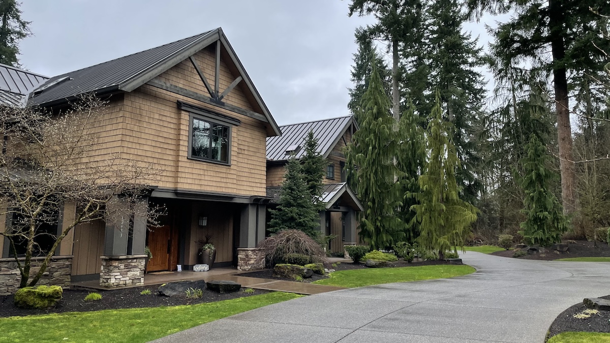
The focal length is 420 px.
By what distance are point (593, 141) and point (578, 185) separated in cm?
322

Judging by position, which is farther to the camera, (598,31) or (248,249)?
(598,31)

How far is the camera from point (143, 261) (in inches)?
459

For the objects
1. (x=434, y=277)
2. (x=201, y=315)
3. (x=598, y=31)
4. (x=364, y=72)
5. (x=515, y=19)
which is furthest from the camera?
(x=364, y=72)

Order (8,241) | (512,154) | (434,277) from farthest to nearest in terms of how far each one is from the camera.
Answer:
(512,154) > (434,277) > (8,241)

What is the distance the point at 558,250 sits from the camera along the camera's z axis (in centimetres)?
2316

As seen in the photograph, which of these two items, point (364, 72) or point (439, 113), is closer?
point (439, 113)

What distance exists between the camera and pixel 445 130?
64.5ft

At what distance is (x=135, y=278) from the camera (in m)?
11.4

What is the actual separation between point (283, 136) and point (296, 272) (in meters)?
13.5

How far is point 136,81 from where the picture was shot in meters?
11.6

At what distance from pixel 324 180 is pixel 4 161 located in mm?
16268

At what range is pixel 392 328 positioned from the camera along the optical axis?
652 centimetres

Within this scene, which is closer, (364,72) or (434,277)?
(434,277)

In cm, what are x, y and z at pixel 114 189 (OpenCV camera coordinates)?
(-476, 46, 1052)

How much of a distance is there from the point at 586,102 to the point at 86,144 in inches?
1164

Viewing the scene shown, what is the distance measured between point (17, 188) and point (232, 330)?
5.84m

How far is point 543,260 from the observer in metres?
21.9

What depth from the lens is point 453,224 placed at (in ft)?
61.5

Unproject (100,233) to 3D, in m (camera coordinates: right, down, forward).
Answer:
(-6.05, 1.83, 12.46)

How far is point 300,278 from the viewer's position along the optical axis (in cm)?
1259

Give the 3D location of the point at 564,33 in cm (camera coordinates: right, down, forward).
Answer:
(1415, -754, 2298)

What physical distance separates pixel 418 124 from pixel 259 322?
19.1 meters
